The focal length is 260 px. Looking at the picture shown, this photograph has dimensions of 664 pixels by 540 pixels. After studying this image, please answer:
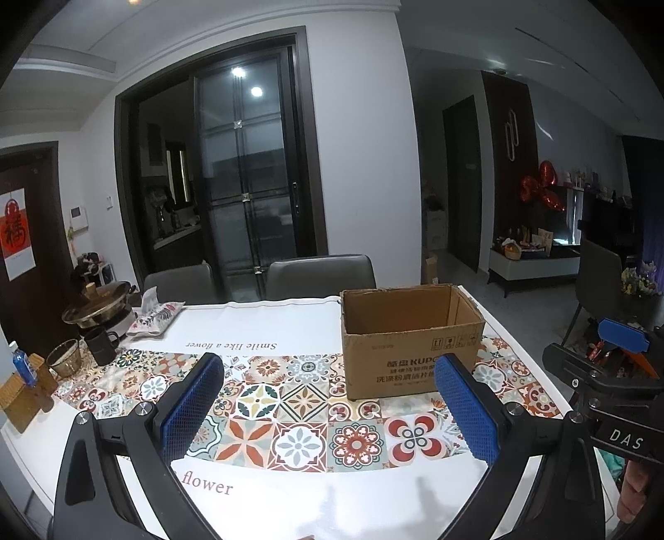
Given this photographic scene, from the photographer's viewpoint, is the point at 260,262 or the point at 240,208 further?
the point at 260,262

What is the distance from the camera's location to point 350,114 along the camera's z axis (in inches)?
48.75

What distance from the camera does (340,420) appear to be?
385mm

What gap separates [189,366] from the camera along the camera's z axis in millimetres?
536

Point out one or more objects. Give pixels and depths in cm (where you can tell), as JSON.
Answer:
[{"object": "open brown cardboard box", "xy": [411, 345], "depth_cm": 36.4}, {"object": "pot", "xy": [100, 308]}, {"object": "patterned tablecloth", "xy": [291, 399], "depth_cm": 43.9}]

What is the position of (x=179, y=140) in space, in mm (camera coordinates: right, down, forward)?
(-2236, -2131, 2904)

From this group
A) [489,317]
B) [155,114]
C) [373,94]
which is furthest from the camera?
[155,114]

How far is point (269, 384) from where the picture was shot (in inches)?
18.94

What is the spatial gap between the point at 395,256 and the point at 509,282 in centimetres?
148.1

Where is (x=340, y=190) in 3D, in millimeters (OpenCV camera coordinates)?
(70, -534, 1421)

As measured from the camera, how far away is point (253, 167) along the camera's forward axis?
1471mm

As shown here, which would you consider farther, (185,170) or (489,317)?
(185,170)

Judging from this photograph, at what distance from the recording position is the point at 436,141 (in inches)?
123.77

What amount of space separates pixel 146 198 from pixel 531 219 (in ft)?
14.07

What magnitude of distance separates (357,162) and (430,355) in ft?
4.17

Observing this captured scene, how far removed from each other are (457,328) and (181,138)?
4.17 metres

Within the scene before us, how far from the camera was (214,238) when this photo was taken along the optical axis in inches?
65.04

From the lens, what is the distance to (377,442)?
1.097ft
